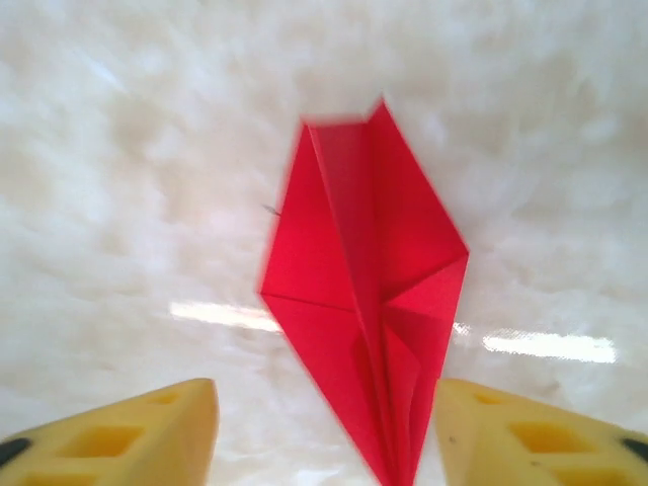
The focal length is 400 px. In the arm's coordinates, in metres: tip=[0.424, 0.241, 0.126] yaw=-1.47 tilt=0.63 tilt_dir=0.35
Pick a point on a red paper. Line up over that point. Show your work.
Red paper: at (347, 323)
Going straight down, the gripper lands at: (364, 349)
Offset right in the image ≈ -0.007 m
Offset up in the image ≈ 0.015 m
Image right, in the arm's axes = (cos(yaw), sin(yaw)) = (cos(-1.47), sin(-1.47)) = (0.101, -0.995)
Image up, in the arm's axes = (-sin(yaw), cos(yaw)) = (0.995, 0.101)
Move = offset right · image right + offset up · image up = -0.007 · (0.101, -0.995) + 0.015 · (0.995, 0.101) = (0.014, 0.008) m
Goal = tip + move = (0.424, 0.241) + (0.014, 0.008) = (0.438, 0.249) m
Length of the move = √(0.014² + 0.008²) = 0.016 m
Lined up before moving (within 0.02 m)? 0.016 < 0.02, so yes
